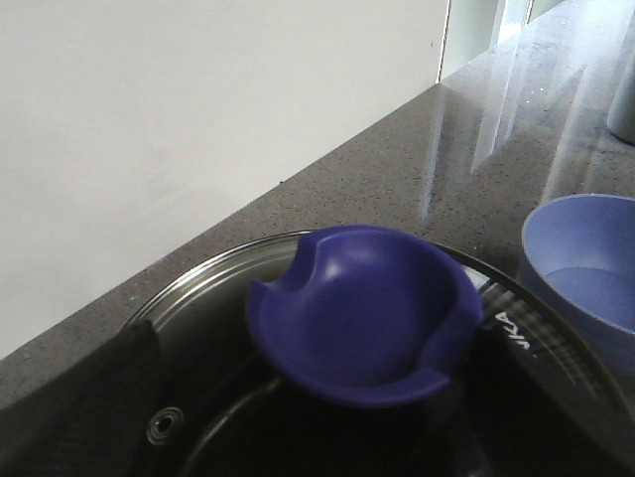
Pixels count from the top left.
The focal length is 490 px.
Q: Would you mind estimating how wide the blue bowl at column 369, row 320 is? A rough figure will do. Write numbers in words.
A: five centimetres
